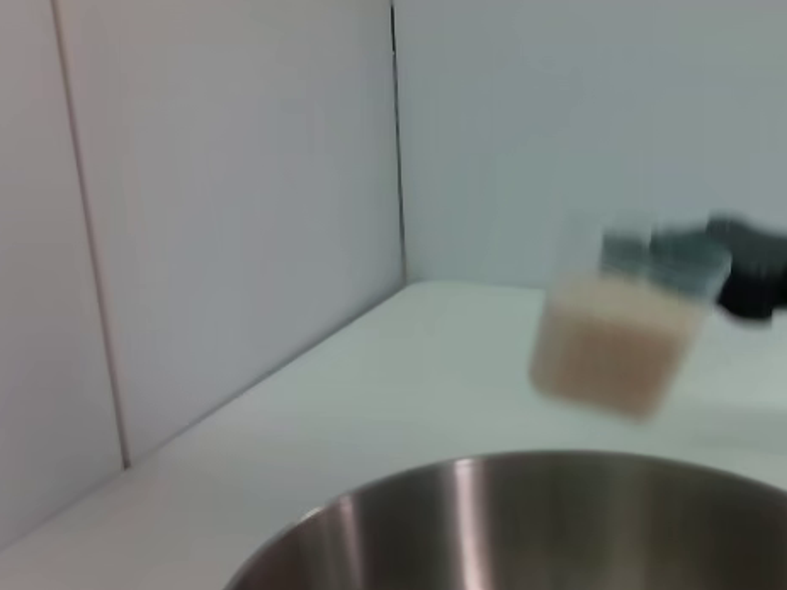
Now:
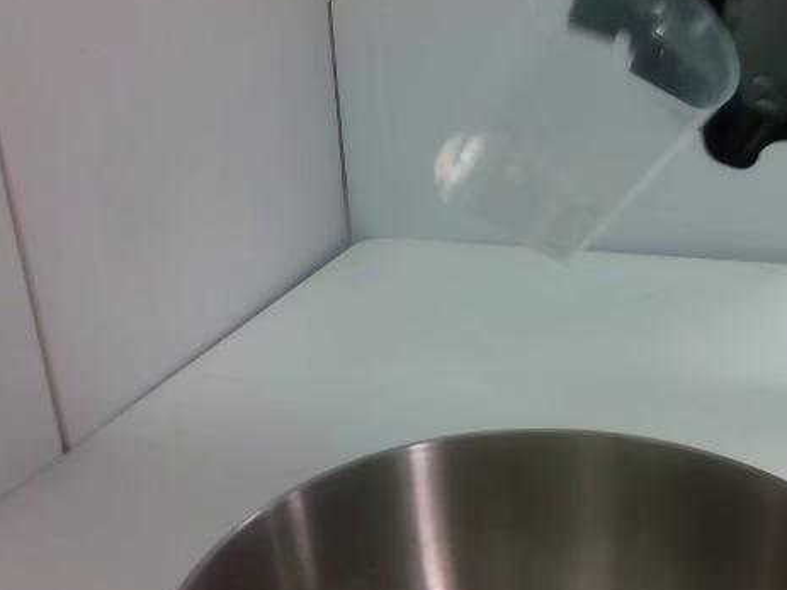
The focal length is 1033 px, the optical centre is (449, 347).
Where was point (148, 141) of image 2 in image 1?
[219, 179]
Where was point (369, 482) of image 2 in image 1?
[416, 492]
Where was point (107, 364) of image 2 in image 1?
[171, 386]
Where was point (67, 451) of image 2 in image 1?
[127, 467]
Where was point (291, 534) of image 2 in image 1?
[341, 535]
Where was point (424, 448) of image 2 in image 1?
[468, 463]
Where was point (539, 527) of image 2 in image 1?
[577, 545]
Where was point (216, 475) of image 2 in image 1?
[269, 493]
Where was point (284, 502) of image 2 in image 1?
[336, 504]
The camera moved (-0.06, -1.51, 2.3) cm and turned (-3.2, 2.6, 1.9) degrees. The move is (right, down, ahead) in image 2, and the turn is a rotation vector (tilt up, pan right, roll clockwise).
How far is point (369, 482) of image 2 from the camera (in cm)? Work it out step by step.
Same point in image 1: (416, 492)
Lens distortion: small
Without the rotation = (416, 492) rotated by (3.2, -2.6, -1.9) degrees = (373, 436)
Parallax in y = 436 − 482 = -46 px
Pixels from centre = 436 − 347 = 89 px
Depth = (focal length × move down − pixels from centre × move ahead) / parallax = (1033 × (-1.51) − 89 × 2.3) / (-46) = (-1559.83 − 204.7) / (-46) = -1764.53 / (-46) = 38.4 cm
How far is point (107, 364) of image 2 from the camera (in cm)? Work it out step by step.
Same point in image 1: (171, 386)
Lens distortion: small
Without the rotation = (171, 386) rotated by (3.2, -2.6, -1.9) degrees = (121, 339)
Parallax in y = 339 − 364 = -25 px
Pixels from centre = 339 − 347 = -8 px
Depth = (focal length × move down − pixels from centre × move ahead) / parallax = (1033 × (-1.51) − (-8) × 2.3) / (-25) = (-1559.83 − (-18.4)) / (-25) = -1541.43 / (-25) = 61.7 cm
